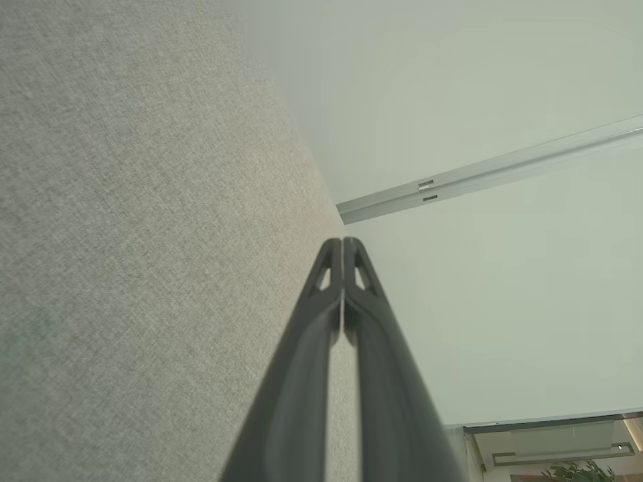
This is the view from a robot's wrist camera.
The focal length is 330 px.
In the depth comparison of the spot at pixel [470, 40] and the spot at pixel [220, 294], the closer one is the spot at pixel [220, 294].
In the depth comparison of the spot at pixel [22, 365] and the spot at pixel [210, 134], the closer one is the spot at pixel [22, 365].
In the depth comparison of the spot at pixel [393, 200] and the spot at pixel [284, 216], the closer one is the spot at pixel [284, 216].
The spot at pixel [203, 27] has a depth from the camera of ten inches.
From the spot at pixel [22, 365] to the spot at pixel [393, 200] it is twenty-seven inches.
